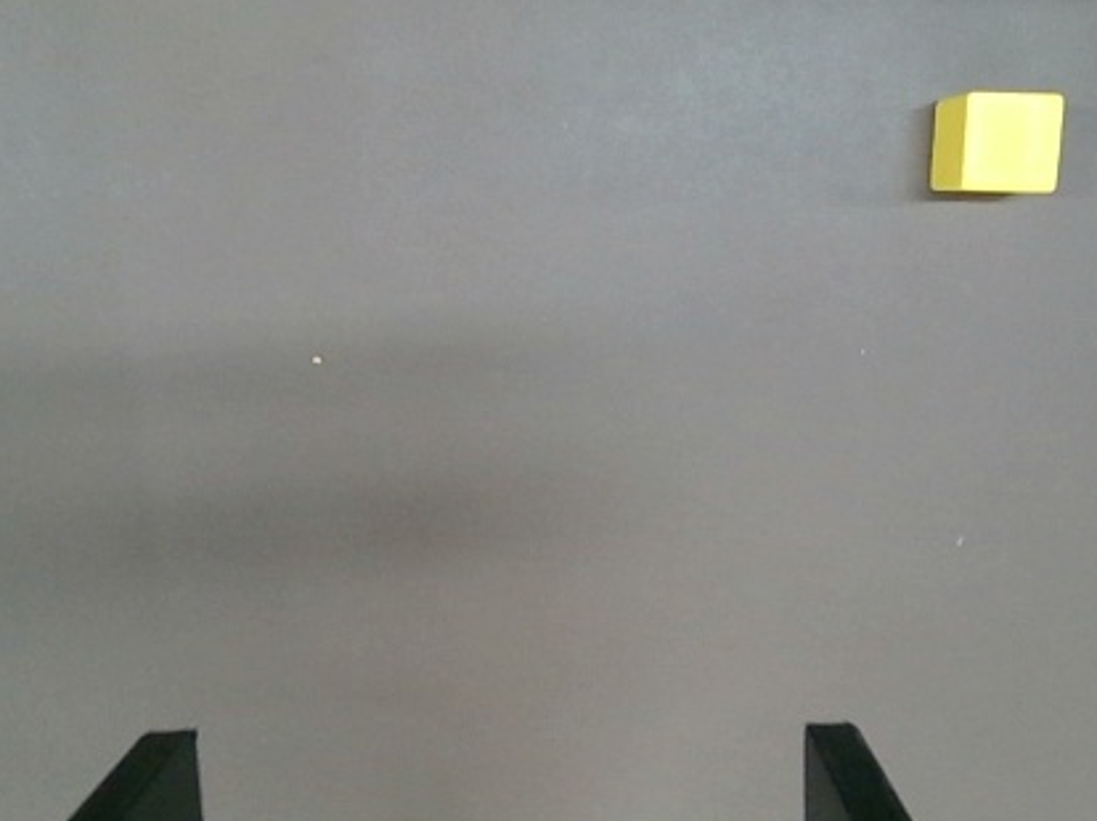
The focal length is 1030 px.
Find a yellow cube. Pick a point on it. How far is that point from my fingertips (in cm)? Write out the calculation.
Where the fingertips would meet: pixel (503, 745), depth ≈ 16.4 cm
Yellow cube: pixel (997, 141), depth ≈ 52.1 cm
Forward = object depth - fingertip depth = 52.1 - 16.4 = 35.7 cm
Right of the fingertips ≈ 22.8 cm
Down from the fingertips ≈ -17.8 cm
Straight-line distance = sqrt(forward^2 + right^2 + down^2) = sqrt(35.7^2 + 22.8^2 + (-17.8)^2) = 45.9 cm
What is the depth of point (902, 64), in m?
0.559
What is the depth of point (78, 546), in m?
0.612
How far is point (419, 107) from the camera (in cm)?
56.6
